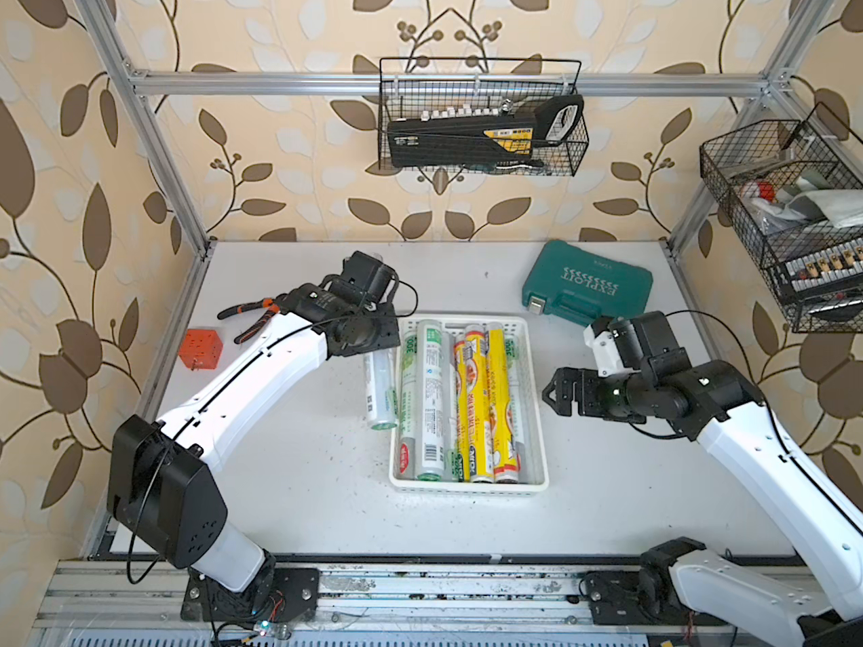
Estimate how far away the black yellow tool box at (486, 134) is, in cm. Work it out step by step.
Real size: about 9.5 cm
Edges: (483, 105), (488, 162)
Size in the image = sqrt((488 - 483)^2 + (162 - 105)^2) = 57 px
Focal length: about 500 px
Depth = focal length * real size / size in the image = 500 * 9.5 / 57 = 83.3 cm
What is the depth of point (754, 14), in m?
0.849
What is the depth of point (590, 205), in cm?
118.3
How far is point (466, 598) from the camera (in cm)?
76.3
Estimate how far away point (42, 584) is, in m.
0.765
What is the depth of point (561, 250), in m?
1.170
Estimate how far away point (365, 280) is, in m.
0.624
